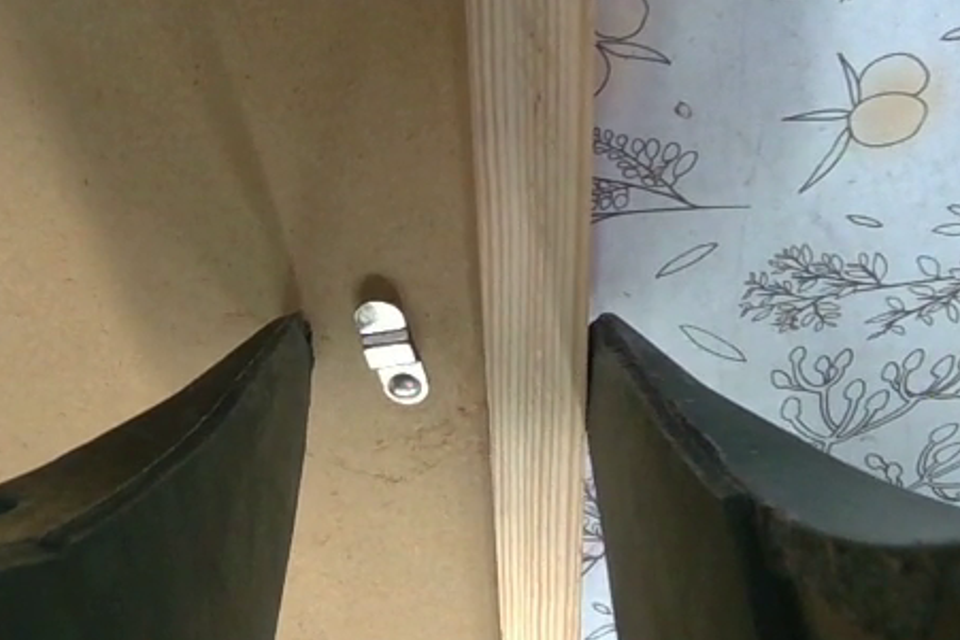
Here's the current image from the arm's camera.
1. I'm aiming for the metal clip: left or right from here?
Left.
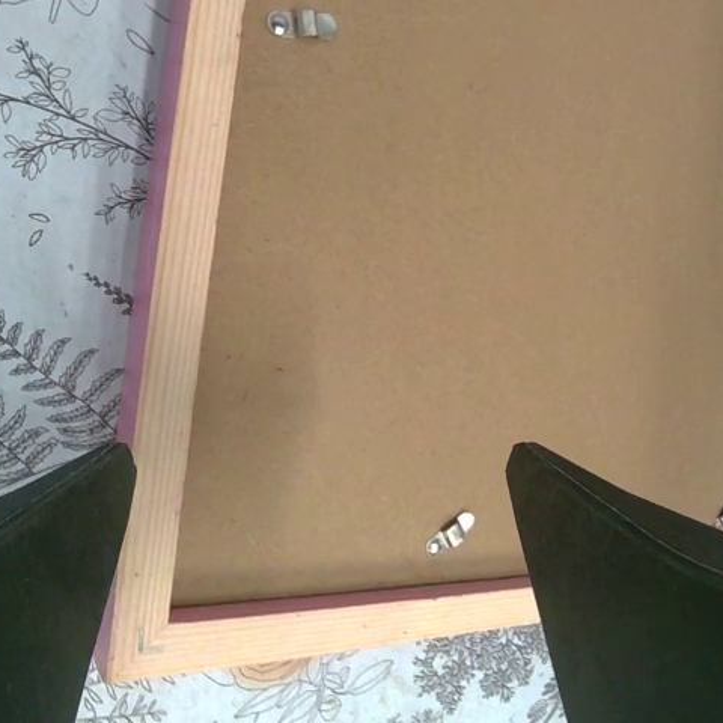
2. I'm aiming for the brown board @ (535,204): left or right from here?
Right.
